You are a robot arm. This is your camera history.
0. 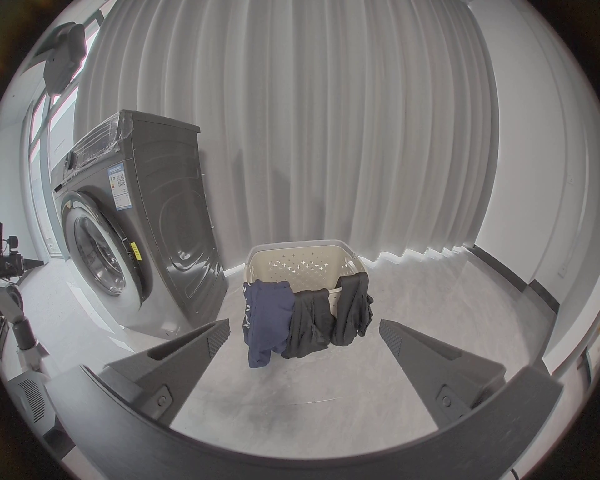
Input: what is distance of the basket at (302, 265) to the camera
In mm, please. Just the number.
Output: 696
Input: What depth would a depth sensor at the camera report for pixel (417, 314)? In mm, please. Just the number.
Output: 689
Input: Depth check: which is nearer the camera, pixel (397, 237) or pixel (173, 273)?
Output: pixel (173, 273)
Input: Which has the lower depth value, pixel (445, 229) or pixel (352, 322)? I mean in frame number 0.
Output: pixel (352, 322)
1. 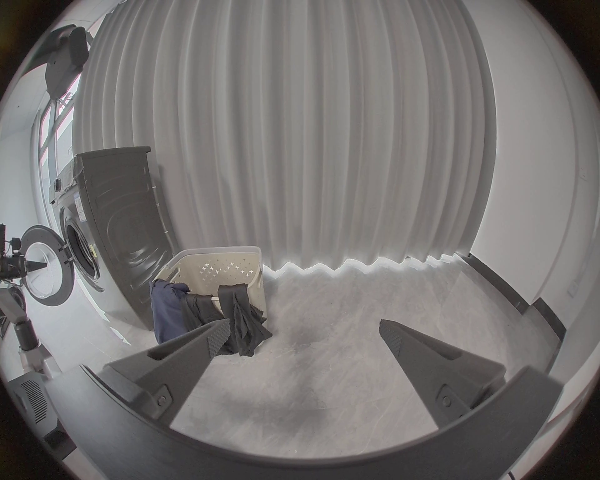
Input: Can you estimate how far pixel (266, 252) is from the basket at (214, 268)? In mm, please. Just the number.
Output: 370
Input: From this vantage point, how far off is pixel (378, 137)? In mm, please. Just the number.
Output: 727
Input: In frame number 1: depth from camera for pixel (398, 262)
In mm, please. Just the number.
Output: 1048
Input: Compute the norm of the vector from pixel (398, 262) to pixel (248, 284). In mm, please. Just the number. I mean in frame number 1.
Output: 1044
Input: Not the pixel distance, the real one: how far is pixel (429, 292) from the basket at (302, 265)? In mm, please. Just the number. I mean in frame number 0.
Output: 818
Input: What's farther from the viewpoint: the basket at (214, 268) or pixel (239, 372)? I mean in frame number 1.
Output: basket at (214, 268)
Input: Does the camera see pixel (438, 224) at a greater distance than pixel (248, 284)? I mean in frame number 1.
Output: Yep.
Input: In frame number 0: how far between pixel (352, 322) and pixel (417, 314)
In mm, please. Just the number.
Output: 524
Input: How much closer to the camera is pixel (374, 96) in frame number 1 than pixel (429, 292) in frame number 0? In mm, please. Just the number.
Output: 179
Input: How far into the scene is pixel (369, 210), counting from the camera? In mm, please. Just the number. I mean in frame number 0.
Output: 952
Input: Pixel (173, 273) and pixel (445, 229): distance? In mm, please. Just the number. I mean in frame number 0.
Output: 1714
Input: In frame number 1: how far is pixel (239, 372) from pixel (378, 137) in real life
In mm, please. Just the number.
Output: 1252
